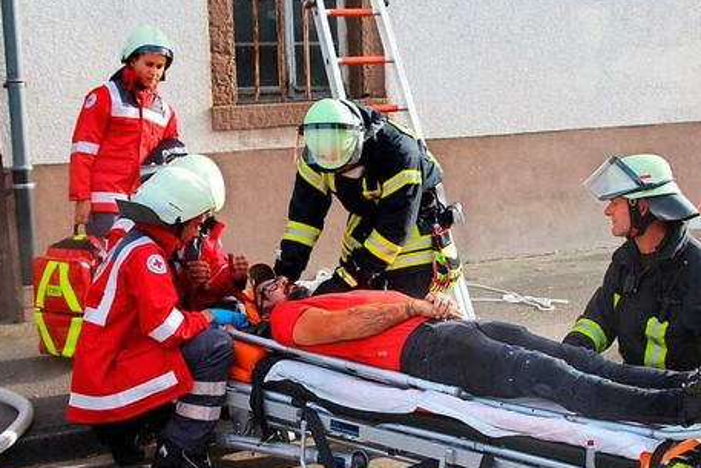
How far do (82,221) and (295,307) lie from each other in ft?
6.82

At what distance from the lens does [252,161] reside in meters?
8.25

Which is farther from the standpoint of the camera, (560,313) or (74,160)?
(560,313)

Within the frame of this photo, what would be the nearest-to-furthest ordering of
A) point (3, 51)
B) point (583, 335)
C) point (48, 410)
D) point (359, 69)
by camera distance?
point (583, 335) < point (48, 410) < point (3, 51) < point (359, 69)

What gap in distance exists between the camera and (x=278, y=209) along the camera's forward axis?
27.5 feet

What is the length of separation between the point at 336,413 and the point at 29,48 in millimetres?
4077

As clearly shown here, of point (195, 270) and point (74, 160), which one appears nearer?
point (195, 270)

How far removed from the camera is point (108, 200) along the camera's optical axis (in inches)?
249

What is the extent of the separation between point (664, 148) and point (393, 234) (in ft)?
19.3

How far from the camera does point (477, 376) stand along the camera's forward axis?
165 inches

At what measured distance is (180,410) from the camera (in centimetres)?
472

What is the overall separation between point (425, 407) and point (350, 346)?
1.56 feet

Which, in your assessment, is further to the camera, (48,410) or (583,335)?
(48,410)

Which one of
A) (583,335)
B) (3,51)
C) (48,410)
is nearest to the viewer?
(583,335)

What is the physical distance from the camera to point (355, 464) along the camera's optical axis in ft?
14.6

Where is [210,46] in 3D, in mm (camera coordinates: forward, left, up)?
(8014, 975, 1307)

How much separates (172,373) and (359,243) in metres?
1.13

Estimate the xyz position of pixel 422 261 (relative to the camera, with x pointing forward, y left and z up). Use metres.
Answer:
(5.27, -0.34, -0.13)

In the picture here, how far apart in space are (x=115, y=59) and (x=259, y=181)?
4.47ft

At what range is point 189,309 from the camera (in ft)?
17.4

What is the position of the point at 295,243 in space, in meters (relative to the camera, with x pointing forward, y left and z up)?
(5.32, 0.26, -0.04)

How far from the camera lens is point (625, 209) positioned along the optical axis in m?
4.43

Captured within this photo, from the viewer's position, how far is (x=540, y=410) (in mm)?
3996
